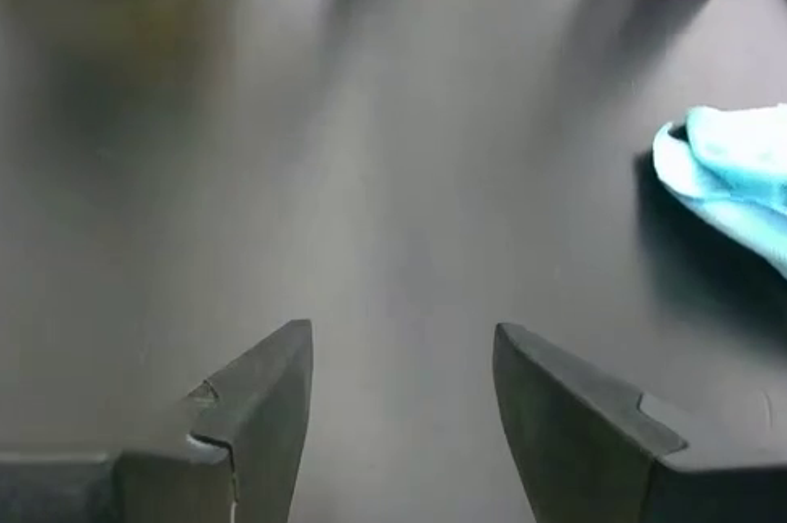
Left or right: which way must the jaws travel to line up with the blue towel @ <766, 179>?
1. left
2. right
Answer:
2
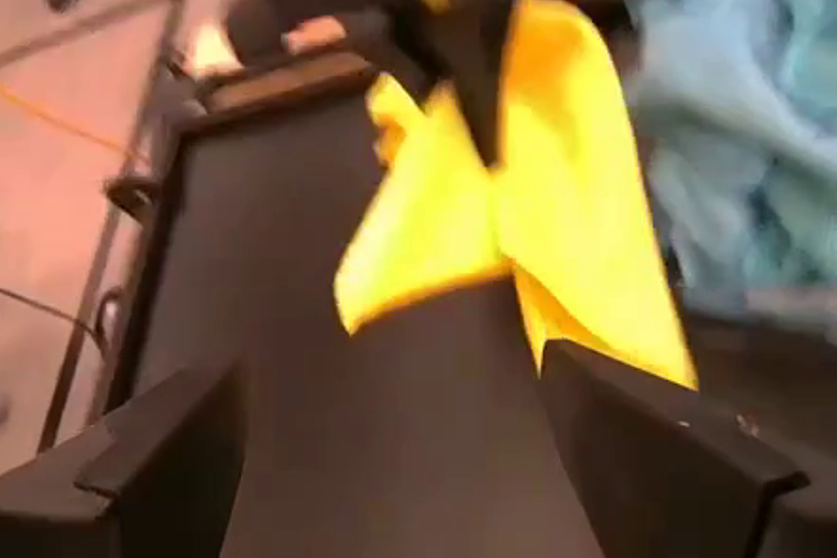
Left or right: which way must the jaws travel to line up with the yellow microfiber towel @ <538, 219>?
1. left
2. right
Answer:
2
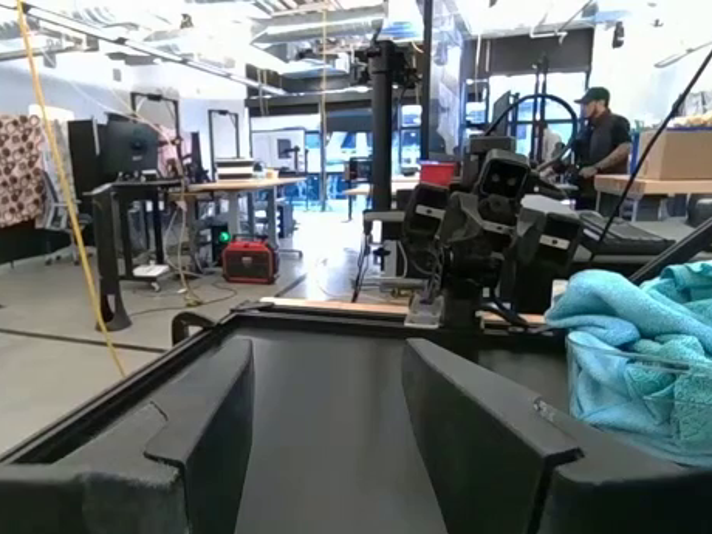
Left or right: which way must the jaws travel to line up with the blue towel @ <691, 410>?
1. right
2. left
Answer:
1
